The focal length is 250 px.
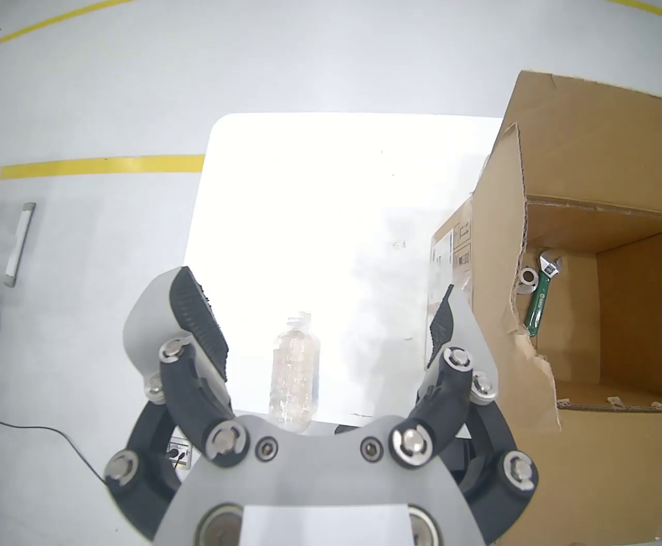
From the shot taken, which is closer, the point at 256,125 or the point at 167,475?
the point at 167,475

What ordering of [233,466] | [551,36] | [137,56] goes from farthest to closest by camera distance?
[137,56]
[551,36]
[233,466]

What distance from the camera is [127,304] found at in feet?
3.572

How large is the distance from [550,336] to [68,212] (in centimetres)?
192.1

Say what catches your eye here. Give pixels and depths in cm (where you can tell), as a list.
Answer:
- bottle [295,373]
- table [310,196]: 48.2 cm

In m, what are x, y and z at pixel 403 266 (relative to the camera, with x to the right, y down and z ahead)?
(0.147, -0.019, 0.447)

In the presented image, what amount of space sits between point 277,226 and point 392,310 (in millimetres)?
265

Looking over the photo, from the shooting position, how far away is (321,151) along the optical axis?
487 mm

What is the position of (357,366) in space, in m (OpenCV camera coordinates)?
(0.060, 0.151, 0.417)

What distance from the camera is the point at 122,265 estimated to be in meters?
1.126

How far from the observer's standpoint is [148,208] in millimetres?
1161

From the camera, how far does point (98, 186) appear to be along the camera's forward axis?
3.987 ft

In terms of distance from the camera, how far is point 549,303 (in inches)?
14.60

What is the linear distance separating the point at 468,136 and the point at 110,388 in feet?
5.118

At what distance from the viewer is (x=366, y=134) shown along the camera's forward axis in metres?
0.480

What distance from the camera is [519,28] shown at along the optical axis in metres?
1.061

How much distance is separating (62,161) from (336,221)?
64.69 inches

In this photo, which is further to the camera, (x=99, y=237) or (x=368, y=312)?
(x=99, y=237)
